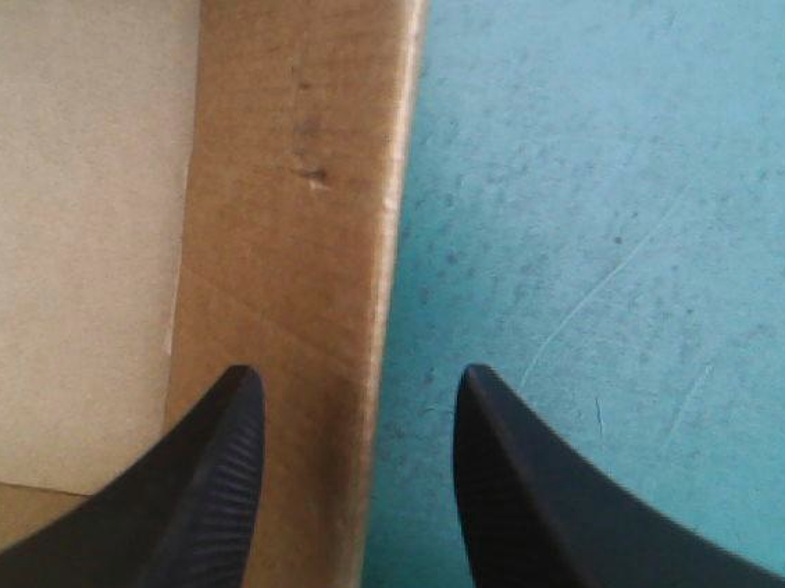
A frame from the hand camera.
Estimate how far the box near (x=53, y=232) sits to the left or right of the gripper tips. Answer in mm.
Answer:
97 mm to the left
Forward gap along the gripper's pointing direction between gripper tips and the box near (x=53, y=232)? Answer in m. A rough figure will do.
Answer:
about 0.11 m
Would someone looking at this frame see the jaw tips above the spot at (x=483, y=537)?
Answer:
yes
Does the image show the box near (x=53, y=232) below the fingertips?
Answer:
no
